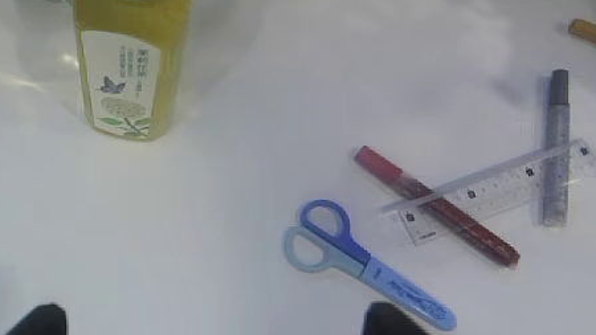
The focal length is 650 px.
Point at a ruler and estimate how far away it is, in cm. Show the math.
Location: (507, 186)
Edge pixels: (484, 170), (500, 214)
Span in pixels = √((500 − 484)² + (214 − 170)²) = 47 px
Physical span ≈ 3.3 cm
Distance = focal length × physical span ÷ span in pixels = 650 × 3.3 ÷ 47 = 45.6 cm
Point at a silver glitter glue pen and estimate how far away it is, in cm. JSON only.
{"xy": [556, 131], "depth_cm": 48.7}
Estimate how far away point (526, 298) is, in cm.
44.6
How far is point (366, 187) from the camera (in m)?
0.46
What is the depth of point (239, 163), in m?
0.46
